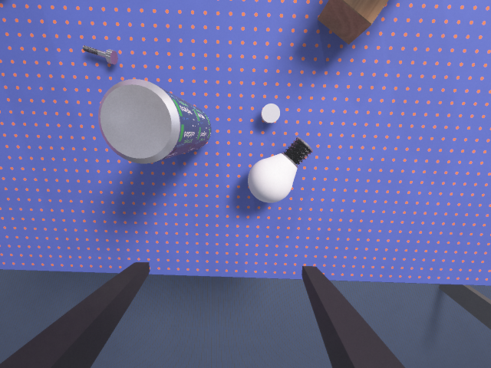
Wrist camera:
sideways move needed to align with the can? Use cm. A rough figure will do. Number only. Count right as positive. -5
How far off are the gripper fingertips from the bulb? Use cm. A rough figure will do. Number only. 13
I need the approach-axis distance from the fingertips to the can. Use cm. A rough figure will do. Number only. 4
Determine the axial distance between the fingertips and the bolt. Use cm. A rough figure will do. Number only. 16
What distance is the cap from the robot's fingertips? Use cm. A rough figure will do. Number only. 19
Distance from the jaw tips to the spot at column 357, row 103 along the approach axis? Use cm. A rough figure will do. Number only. 17
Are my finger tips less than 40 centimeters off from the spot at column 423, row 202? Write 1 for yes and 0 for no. 1
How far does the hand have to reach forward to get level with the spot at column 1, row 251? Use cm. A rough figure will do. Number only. 17
